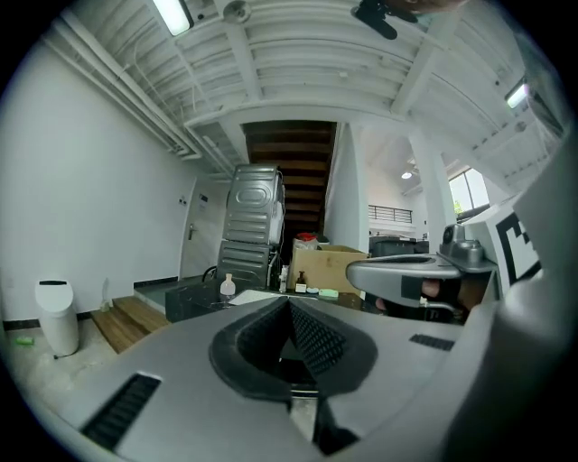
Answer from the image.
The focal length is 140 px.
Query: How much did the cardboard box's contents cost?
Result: The photo doesn't show what the contents cost, so I can't tell.
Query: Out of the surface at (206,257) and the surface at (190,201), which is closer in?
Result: The surface at (190,201).
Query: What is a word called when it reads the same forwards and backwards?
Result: It is called a palindrome.
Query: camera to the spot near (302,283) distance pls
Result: 0.84 meters.
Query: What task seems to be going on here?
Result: Someone seems to be using hand-held grippers near a counter with bottles and a cardboard box, but the exact task isn't clear.
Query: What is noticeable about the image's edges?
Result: Dark corners and strong fisheye distortion.
